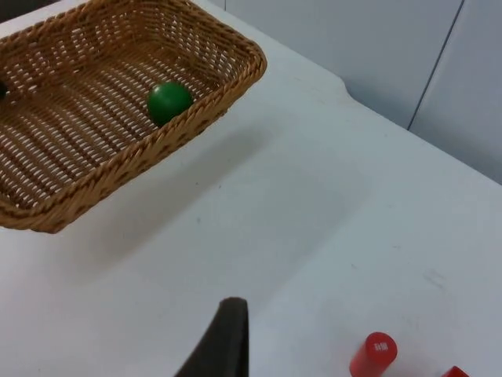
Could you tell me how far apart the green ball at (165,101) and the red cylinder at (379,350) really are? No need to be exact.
337 mm
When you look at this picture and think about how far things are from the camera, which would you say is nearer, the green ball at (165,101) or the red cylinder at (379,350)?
the red cylinder
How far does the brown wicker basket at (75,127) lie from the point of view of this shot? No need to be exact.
547 mm
